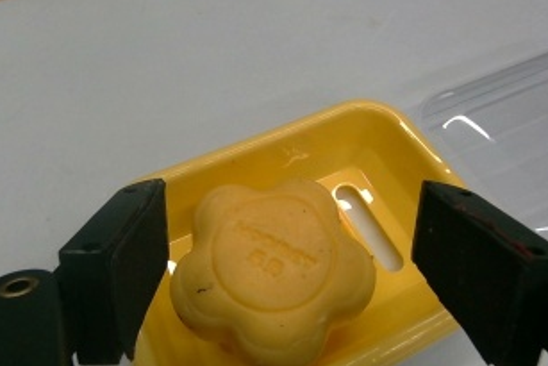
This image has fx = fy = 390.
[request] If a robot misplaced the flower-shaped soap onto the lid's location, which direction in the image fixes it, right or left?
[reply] Left
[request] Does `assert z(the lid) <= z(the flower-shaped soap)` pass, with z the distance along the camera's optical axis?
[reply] No
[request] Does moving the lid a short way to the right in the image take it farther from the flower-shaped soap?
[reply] Yes
